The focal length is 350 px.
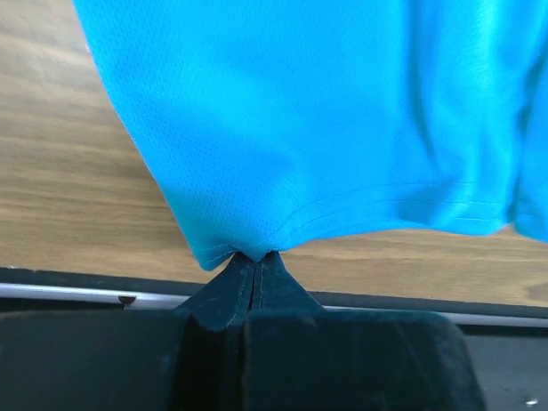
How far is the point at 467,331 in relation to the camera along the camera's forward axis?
21.9 cm

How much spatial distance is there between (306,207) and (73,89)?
90mm

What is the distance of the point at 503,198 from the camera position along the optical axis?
0.15m

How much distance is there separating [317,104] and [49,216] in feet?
0.36

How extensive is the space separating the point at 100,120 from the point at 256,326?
4.13 inches

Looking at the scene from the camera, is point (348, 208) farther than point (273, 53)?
Yes

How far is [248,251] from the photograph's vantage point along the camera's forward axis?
0.13 m

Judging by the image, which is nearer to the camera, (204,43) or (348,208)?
(204,43)

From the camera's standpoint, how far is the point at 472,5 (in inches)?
4.18

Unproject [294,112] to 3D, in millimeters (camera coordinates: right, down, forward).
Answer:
(7, -32, 120)

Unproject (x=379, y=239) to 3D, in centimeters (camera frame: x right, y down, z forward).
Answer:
(4.9, 1.6, 16.1)

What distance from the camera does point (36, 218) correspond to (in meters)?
0.13

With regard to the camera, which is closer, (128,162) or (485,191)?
(128,162)

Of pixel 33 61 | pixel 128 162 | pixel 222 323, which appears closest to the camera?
pixel 222 323

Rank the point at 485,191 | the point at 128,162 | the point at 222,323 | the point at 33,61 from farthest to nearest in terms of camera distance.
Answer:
the point at 485,191 > the point at 128,162 > the point at 33,61 > the point at 222,323

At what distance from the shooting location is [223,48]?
0.11 meters

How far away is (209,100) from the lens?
114mm

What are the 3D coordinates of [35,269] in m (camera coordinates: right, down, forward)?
(-0.103, 0.027, 0.147)

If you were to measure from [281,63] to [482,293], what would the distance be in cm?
17.3

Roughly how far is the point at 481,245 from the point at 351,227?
0.07 meters

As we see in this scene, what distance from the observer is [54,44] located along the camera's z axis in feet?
0.33

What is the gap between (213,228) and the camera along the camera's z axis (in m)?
0.13

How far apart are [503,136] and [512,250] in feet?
0.24
